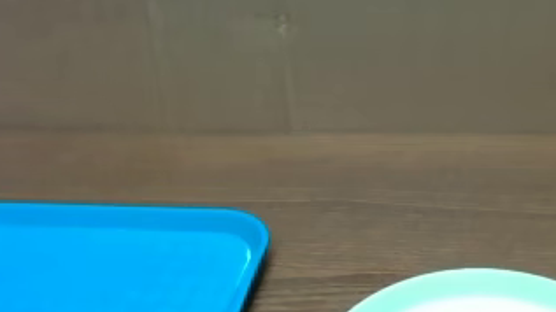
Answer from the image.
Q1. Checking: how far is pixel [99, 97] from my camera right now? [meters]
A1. I'd estimate 0.71m.

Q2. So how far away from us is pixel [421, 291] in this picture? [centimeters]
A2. It's roughly 35cm from the lens.

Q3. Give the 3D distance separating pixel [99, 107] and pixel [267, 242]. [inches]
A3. ~15in

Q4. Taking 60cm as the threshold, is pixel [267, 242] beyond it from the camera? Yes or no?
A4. No

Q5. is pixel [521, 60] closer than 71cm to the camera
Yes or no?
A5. Yes

